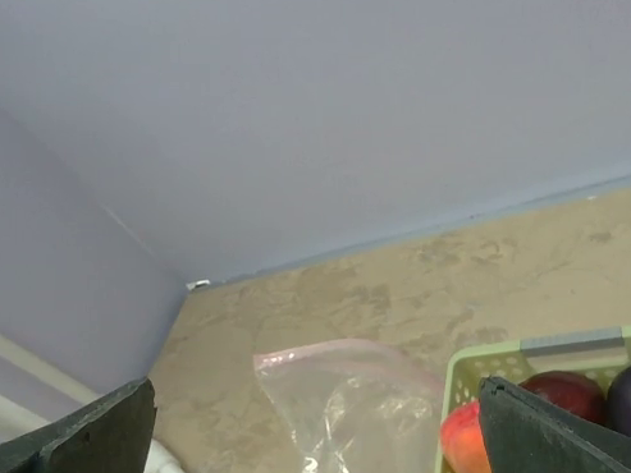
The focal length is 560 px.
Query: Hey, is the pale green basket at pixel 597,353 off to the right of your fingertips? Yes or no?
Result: yes
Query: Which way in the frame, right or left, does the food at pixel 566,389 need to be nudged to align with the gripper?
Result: left
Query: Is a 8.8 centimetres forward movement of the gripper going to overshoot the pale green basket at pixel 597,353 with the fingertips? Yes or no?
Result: no
